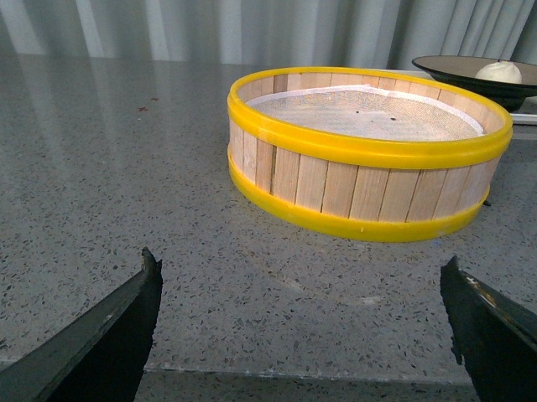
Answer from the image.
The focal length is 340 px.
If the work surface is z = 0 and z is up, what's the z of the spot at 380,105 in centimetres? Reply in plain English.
Its height is 3.5 cm.
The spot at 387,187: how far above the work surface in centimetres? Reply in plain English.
It's 4.1 cm up.
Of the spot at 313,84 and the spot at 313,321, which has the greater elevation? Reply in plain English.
It's the spot at 313,84.
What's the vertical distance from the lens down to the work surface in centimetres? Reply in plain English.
It's 13.3 cm up.
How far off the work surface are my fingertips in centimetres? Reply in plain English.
The tips are 6.1 cm up.
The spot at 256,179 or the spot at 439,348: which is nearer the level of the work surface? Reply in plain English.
The spot at 439,348 is lower.
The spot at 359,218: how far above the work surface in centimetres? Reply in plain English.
It's 1.7 cm up.
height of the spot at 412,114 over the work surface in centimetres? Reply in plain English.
It's 3.4 cm up.
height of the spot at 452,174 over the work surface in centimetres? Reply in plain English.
It's 4.8 cm up.
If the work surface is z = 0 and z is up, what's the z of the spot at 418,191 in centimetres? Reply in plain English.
Its height is 3.8 cm.
